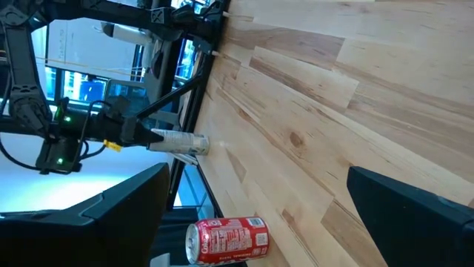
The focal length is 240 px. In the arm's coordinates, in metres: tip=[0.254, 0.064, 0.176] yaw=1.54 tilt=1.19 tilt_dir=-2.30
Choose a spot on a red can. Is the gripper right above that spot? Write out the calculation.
Red can: at (226, 241)
Going straight down, the gripper lands at: (459, 187)
Offset right in the image ≈ -0.251 m
Offset up in the image ≈ -0.066 m
Image right, in the arm's axes = (cos(yaw), sin(yaw)) = (cos(1.54), sin(1.54)) = (0.031, 1.000)
Image up, in the arm's axes = (-sin(yaw), cos(yaw)) = (-1.000, 0.031)
Move = offset right × image right + offset up × image up = -0.251 × (0.031, 1.000) + (-0.066) × (-1.000, 0.031) = (0.058, -0.253) m
New position = tip + move = (0.254, 0.064) + (0.058, -0.253) = (0.312, -0.189) m
Distance to move = √(0.058² + (-0.253)²) = 0.260 m
Lined up (within 0.02 m)? 0.260 ≥ 0.02, so no
